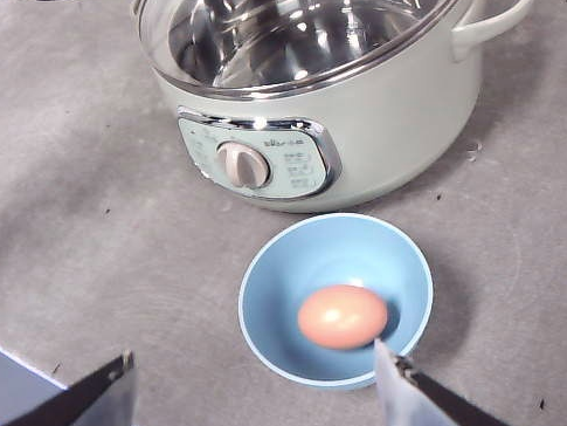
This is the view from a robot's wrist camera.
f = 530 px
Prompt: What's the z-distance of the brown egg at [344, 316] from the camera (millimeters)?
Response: 334 millimeters

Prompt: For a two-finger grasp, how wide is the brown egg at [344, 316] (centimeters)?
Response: 5.8 centimeters

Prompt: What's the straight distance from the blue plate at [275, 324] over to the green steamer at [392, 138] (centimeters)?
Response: 14.7 centimeters

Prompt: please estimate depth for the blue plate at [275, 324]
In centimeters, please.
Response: 35.9 centimeters

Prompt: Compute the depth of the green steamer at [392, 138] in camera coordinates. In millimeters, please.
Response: 350 millimeters

